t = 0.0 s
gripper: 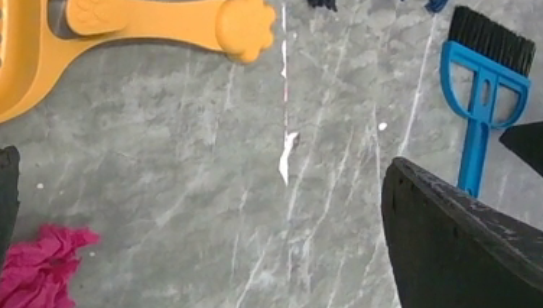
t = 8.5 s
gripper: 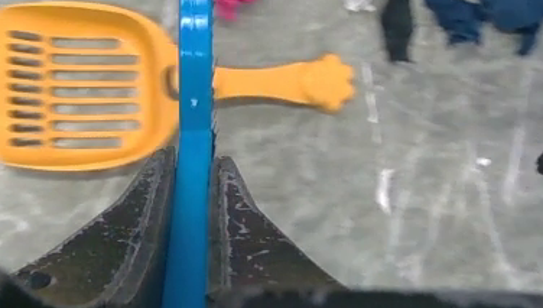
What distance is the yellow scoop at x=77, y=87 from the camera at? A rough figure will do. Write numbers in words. Thirty-nine centimetres.
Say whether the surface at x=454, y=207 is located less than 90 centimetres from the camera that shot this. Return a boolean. True
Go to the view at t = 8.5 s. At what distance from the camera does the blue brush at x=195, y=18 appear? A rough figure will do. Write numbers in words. Fourteen centimetres.
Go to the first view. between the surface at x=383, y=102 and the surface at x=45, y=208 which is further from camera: The surface at x=383, y=102.
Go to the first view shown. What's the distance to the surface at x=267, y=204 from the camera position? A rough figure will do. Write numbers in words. Thirty-eight centimetres.
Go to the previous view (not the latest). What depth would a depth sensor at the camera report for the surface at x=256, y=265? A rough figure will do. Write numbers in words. Thirty-seven centimetres.
